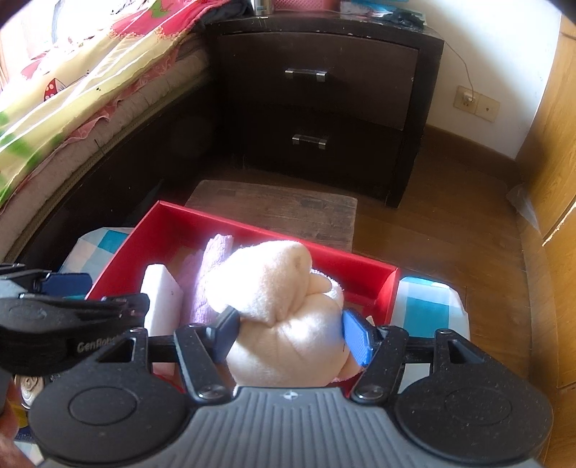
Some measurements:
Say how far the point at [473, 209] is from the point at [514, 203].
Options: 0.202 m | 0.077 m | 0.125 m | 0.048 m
0.202 m
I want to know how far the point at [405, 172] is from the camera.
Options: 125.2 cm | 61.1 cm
61.1 cm
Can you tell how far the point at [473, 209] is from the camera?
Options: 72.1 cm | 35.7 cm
72.1 cm
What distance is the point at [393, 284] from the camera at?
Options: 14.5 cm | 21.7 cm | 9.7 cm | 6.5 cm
21.7 cm
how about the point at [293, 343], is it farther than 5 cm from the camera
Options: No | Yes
Yes
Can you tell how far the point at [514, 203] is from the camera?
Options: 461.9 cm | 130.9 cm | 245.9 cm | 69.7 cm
69.7 cm
